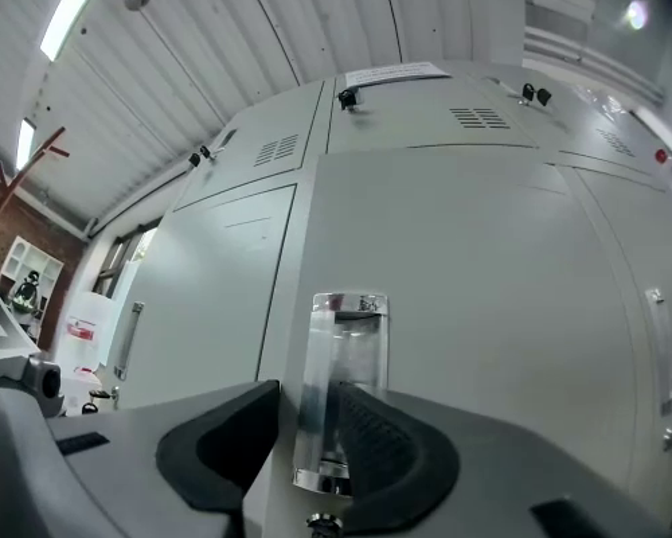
[request] Give me the depth of the handle at pixel 346,346.
[reply] 11.5 centimetres
[request] the depth at the surface at 465,319?
[reply] 12.3 centimetres
[request] Between the handle at pixel 346,346 and the surface at 363,410, how far is it?
[reply] 4.4 centimetres
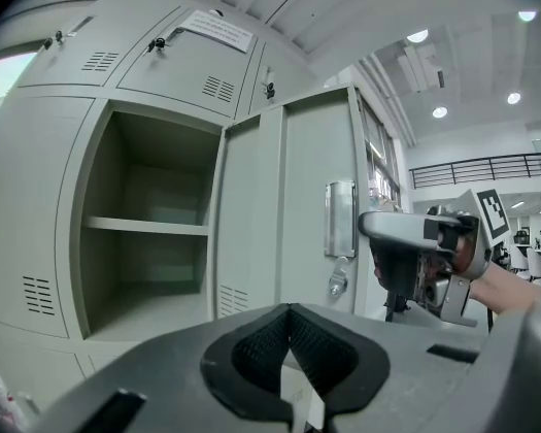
[request] Give me the depth of the surface at 399,109.
[reply] 338.6 centimetres
[request] the depth at the surface at 392,207?
[reply] 164.8 centimetres
[request] Between the surface at 176,263 and the surface at 399,109, how far is it?
[reply] 621.1 centimetres
